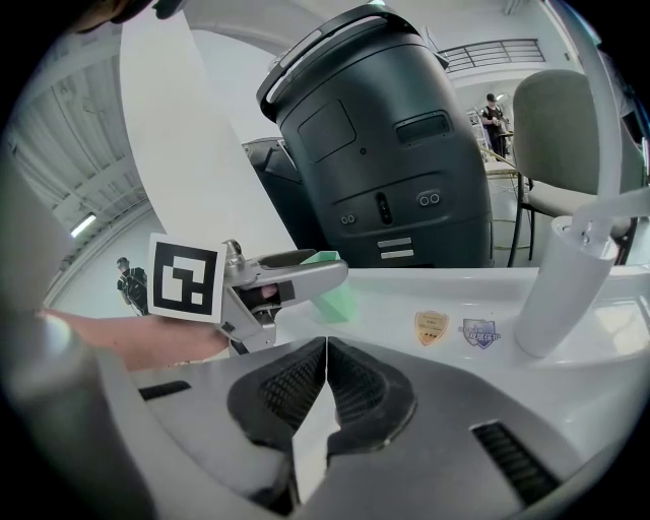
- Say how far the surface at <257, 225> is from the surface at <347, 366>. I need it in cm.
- 33.7 centimetres
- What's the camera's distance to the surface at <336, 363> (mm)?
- 91 millimetres
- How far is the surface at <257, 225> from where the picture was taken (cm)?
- 33.2 centimetres
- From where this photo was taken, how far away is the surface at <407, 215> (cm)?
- 35.7 centimetres
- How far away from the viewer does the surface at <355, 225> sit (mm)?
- 453 millimetres
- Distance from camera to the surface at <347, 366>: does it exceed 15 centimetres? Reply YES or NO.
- NO
